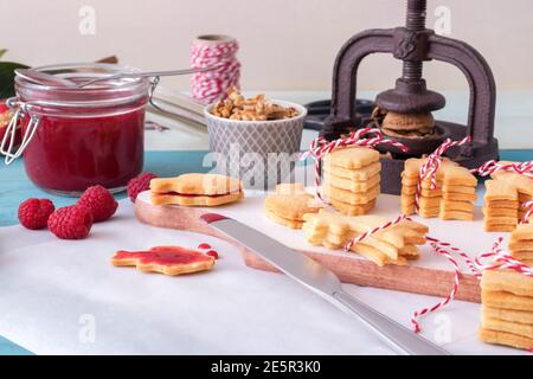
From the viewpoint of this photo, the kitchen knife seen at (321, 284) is 36 inches away.
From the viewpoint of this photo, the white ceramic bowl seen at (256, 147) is 43 inches away.
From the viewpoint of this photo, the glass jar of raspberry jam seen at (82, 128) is 43 inches away.
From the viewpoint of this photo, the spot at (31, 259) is 39 inches away.
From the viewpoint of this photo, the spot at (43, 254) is 39 inches away.
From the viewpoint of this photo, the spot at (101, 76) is 45 inches away.
